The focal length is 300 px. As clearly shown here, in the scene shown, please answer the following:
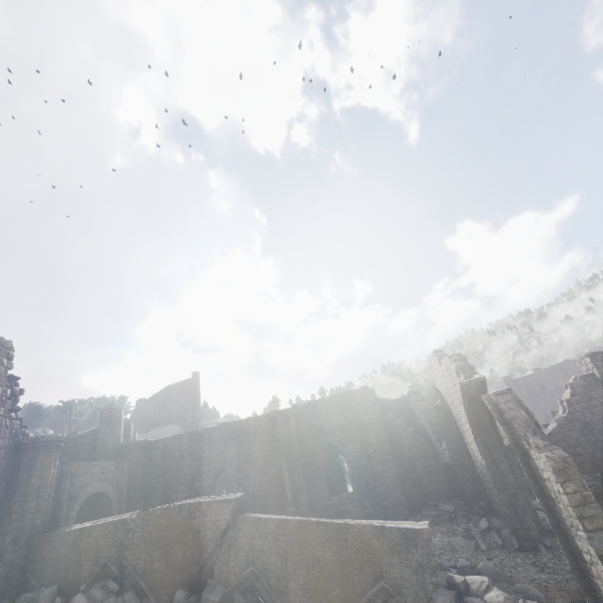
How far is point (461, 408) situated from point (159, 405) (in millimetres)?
51632

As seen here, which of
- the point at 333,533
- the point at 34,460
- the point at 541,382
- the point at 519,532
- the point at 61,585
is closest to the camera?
the point at 333,533

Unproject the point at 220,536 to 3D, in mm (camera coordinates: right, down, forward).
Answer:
(-2714, 7919, 10156)

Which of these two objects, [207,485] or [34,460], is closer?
[34,460]

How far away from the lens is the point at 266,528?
9.91 m

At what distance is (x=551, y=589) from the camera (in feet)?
27.7

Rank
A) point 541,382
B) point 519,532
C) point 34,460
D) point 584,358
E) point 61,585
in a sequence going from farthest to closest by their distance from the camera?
point 541,382 > point 584,358 > point 34,460 > point 61,585 > point 519,532

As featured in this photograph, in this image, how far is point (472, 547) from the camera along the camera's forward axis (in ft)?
36.3

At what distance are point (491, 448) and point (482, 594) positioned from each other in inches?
198

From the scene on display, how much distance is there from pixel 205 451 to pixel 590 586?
63.5 ft

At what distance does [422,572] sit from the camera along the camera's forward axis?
838cm

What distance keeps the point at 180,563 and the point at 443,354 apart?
13849mm

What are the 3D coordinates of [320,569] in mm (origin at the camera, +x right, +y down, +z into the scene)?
(579, 8036, 9039)

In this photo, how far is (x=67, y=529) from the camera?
40.9 ft

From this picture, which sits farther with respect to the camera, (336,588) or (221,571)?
(221,571)

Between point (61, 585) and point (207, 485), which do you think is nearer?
point (61, 585)

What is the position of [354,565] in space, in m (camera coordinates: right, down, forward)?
(1.56, 7.75, 8.84)

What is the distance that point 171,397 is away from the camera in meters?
53.6

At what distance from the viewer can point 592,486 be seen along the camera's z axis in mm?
13180

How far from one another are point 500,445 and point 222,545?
1090 centimetres

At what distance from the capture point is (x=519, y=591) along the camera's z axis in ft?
27.5

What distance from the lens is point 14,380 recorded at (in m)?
17.2

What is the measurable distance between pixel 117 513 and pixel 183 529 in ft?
36.2
